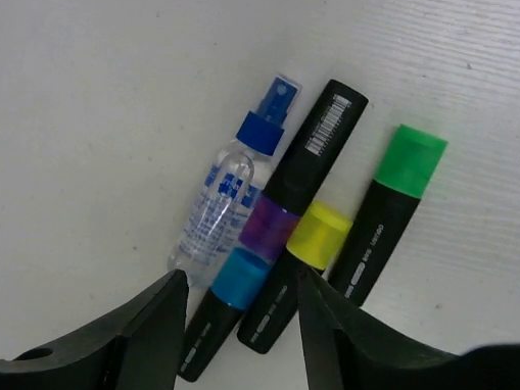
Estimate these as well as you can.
For the blue-capped bottle to reach the yellow cap at (319, 236), which vertical direction in the image does it need to move? Answer: down
Compared with 0.06 meters, is the yellow cap at (319, 236) wider? (yes/no) Answer: no
